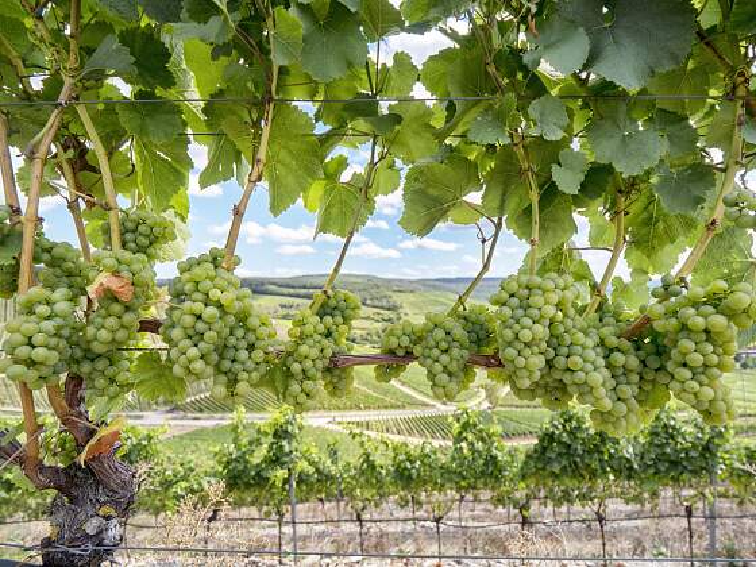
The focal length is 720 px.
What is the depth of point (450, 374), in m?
0.78
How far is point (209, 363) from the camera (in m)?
0.72
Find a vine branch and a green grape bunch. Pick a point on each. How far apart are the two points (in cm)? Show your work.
Vine branch: pixel (104, 176), depth: about 76.4 cm
Green grape bunch: pixel (216, 328), depth: about 71.1 cm
Gap across the image: about 20.6 cm
Depth gap = 76.4 - 71.1 = 5.3 cm
Straight-line distance = sqrt(gap across the image^2 + depth gap^2) = sqrt(20.6^2 + 5.3^2) = 21.3 cm
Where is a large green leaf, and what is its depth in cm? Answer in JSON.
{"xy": [290, 157], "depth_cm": 87.7}
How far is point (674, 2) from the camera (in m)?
0.71
